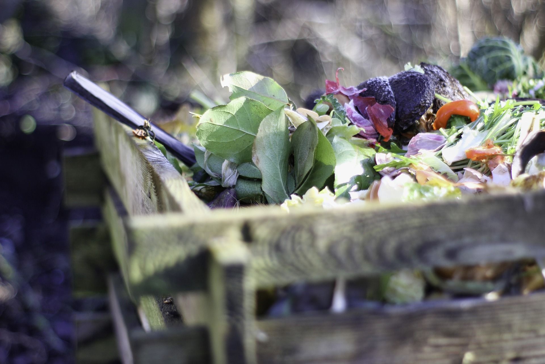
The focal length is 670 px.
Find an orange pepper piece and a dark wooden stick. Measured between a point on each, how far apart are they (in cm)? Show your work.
Orange pepper piece: at (456, 111), depth ≈ 99.8 cm
Dark wooden stick: at (124, 113), depth ≈ 102.4 cm
Difference in the image plane ≈ 49.6 cm
Depth difference = 102.4 − 99.8 = 2.6 cm
Total distance = √(difference in the image plane² + depth difference²) = √(49.6² + 2.6²) = 49.7 cm
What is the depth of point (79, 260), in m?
1.27
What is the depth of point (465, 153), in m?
0.91
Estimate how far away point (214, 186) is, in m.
0.96
